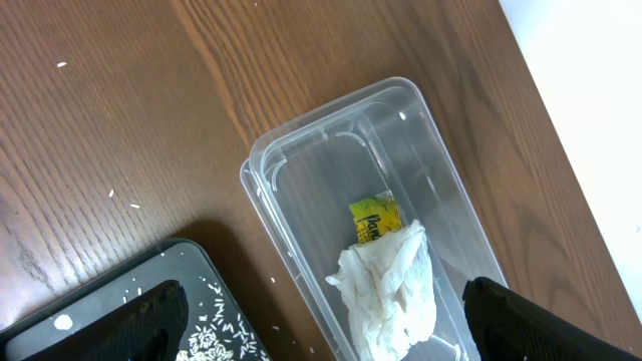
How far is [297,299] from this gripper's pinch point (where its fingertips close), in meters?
0.235

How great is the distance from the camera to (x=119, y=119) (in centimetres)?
28.0

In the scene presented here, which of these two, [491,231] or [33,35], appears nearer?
[33,35]

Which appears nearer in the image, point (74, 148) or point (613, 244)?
point (74, 148)

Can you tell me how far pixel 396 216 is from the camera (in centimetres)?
31.4

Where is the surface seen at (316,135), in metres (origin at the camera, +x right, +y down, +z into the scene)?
(-0.006, -0.045, 0.323)

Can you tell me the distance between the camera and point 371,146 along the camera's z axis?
1.117 ft

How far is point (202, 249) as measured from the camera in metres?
0.290

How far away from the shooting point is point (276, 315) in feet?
1.015

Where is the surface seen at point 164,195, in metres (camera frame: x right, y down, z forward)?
(-0.140, 0.012, 0.287)

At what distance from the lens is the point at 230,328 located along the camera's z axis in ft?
0.965

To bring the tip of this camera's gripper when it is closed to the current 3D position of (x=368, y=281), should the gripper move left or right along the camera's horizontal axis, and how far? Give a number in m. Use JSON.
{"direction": "right", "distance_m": 0.043}

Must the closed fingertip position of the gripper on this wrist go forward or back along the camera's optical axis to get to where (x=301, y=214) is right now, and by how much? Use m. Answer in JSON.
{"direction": "forward", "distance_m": 0.224}

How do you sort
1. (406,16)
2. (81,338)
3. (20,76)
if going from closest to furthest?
(81,338)
(20,76)
(406,16)

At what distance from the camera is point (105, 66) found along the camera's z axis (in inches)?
10.97

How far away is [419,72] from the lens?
36.3cm

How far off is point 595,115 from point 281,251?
0.381m

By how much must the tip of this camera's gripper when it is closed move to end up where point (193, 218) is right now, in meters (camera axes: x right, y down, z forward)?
(-0.116, -0.001, 0.198)

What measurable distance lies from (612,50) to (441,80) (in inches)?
6.44

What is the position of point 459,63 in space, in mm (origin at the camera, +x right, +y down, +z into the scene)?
(161, -137, 378)

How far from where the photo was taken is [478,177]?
1.245 ft

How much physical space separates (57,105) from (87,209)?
8.9cm

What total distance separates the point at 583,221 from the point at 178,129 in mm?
497

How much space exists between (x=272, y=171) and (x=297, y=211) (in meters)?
0.045

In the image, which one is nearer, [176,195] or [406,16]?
[176,195]

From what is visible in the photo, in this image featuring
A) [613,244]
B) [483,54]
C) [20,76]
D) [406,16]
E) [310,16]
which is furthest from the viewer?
[613,244]

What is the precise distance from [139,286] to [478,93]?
406mm
